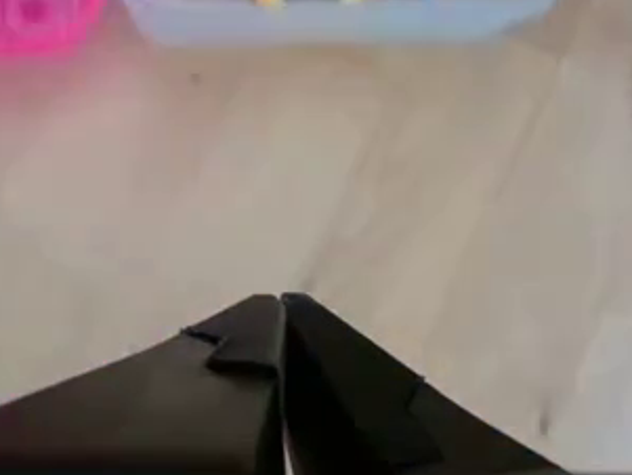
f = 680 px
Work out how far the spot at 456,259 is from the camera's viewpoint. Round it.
The camera is 9 inches from the spot at 456,259.
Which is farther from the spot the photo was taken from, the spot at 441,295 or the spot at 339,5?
Farther: the spot at 441,295
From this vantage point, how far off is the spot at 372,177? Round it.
Depth: 9 inches.
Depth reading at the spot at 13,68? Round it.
8 inches, roughly.
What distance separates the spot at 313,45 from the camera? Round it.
Close to 9 inches.
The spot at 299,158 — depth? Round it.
Its depth is about 9 inches.
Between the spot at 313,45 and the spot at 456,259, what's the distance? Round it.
Just about 3 inches.
